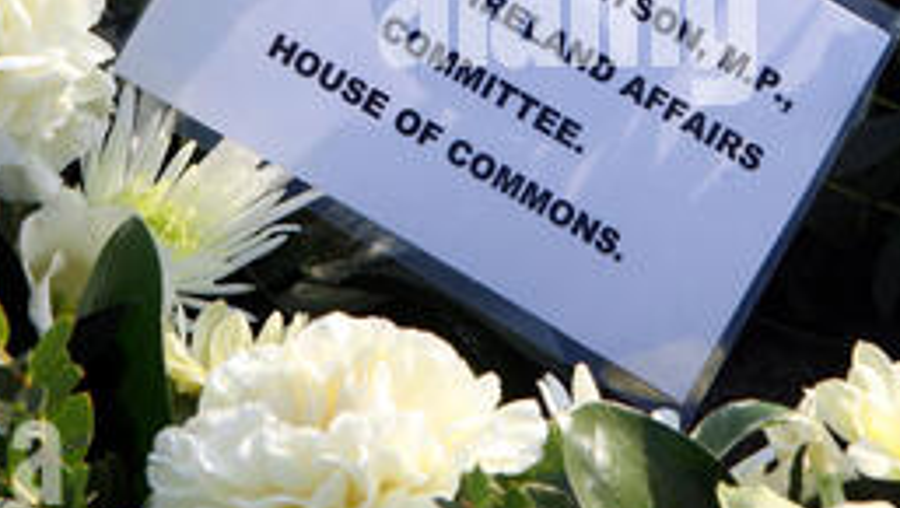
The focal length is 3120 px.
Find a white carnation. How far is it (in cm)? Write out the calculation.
Position in the image: (334, 439)
Endpoints: (148, 478), (534, 404)
Size in the image = sqrt((534 - 148)^2 + (478 - 404)^2) = 393 px
True size ≈ 6.4 cm
Depth = focal length * true size / size in the image = 3120 * 6.4 / 393 = 50.8 cm
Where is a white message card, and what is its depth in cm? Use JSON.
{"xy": [506, 57], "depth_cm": 59.2}
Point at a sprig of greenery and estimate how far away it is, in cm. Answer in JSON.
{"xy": [22, 443], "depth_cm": 50.4}
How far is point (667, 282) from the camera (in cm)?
58.2
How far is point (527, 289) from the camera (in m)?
0.585
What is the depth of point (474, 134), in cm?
59.0
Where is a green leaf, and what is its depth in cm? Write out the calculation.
Position in the image: (124, 345)
Endpoints: (124, 225), (138, 481)
Size in the image = sqrt((138 - 124)^2 + (481 - 225)^2) = 256 px
True size ≈ 4.5 cm
Depth = focal length * true size / size in the image = 3120 * 4.5 / 256 = 54.8 cm
